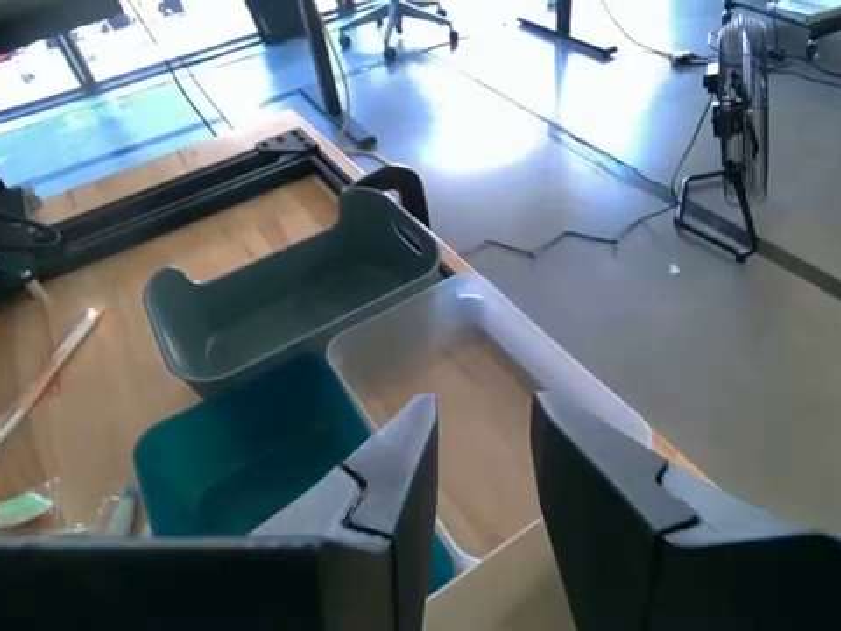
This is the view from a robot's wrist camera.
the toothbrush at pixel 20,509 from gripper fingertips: 41.2 centimetres
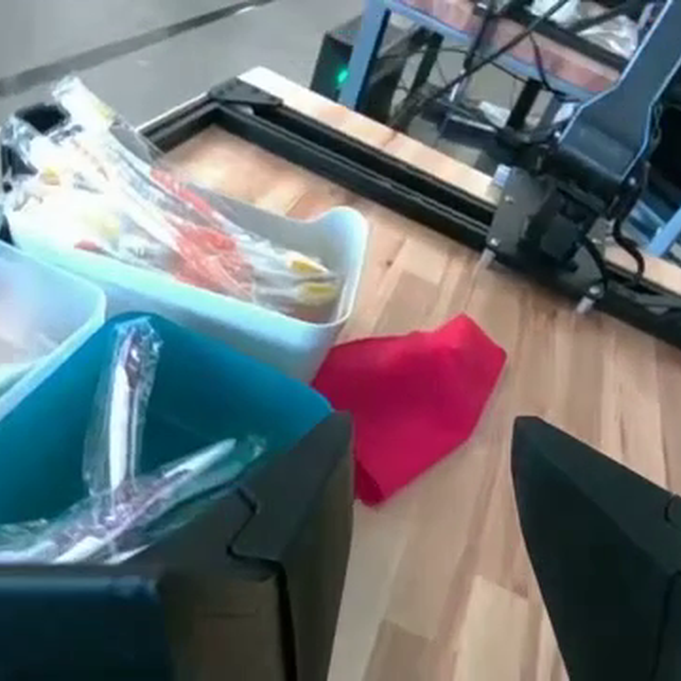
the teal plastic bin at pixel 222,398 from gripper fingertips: 24.8 centimetres
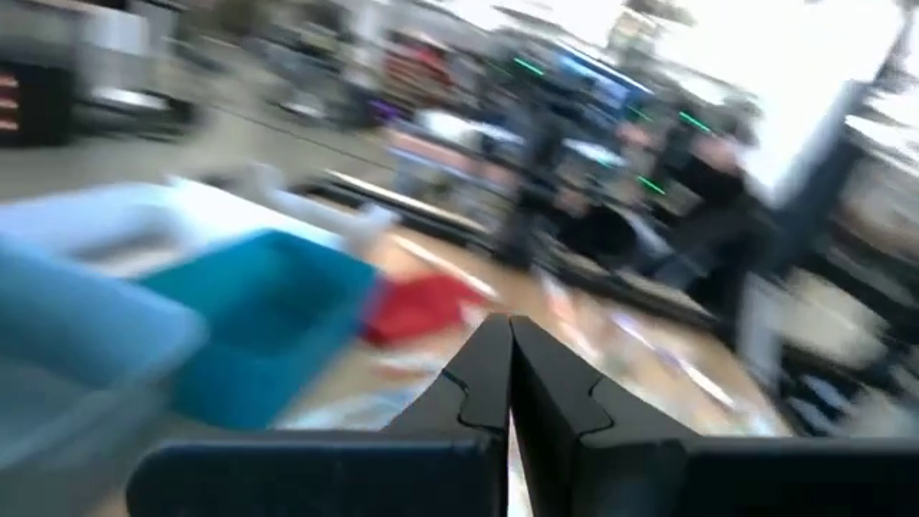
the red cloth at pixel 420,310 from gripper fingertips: 41.1 centimetres
